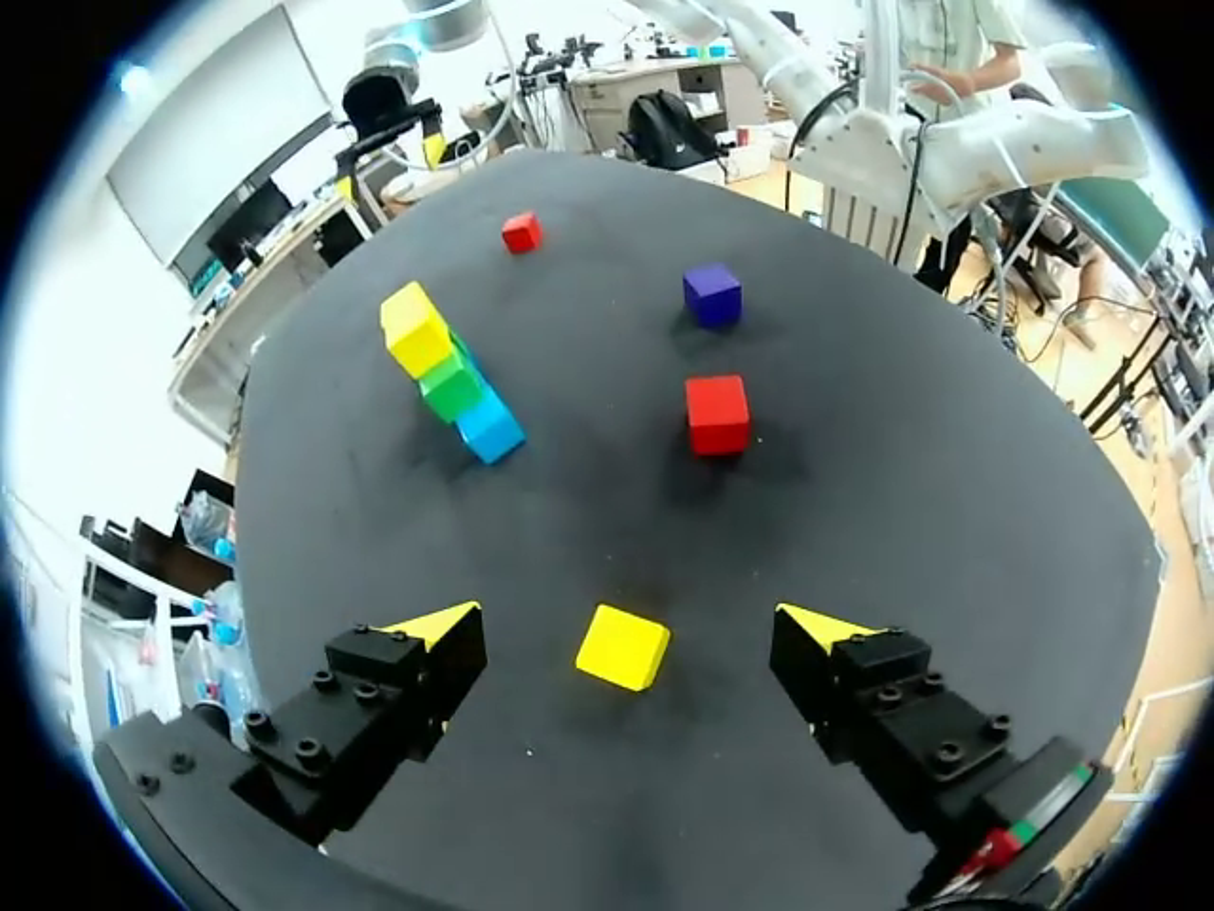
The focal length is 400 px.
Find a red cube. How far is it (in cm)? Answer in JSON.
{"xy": [717, 416], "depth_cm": 19.6}
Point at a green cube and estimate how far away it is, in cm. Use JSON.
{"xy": [452, 390], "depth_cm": 21.4}
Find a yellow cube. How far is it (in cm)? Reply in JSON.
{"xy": [621, 653], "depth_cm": 15.4}
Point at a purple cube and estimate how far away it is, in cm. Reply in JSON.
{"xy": [710, 285], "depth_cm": 24.1}
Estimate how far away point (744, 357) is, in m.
0.25
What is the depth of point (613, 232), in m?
0.35
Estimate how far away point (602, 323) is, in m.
0.29
